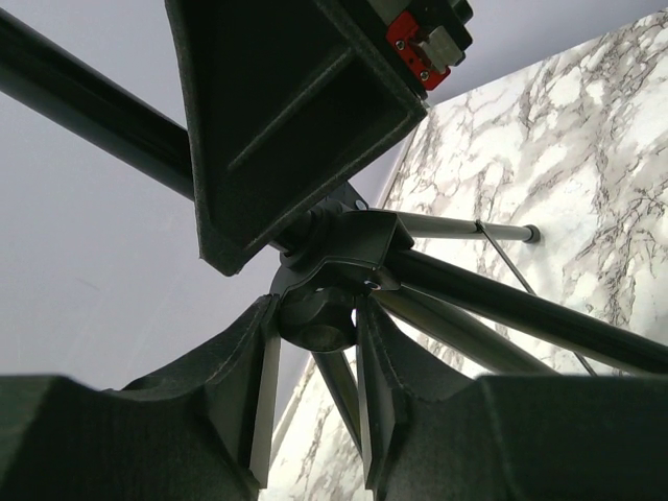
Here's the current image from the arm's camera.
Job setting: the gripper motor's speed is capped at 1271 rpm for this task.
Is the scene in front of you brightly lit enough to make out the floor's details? Yes, it's well lit
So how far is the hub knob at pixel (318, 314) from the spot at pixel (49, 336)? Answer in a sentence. In the real scene, the hub knob at pixel (318, 314) and the spot at pixel (49, 336) are separated by 47.1 centimetres, point to point.
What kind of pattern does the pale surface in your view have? It has a marble-like pattern of irregular grey-brown veins on white.
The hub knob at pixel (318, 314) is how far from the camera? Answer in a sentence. The hub knob at pixel (318, 314) lies at roughly 13.2 centimetres from the camera.
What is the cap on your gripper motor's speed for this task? 1271 rpm
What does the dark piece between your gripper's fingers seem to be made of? Black plastic
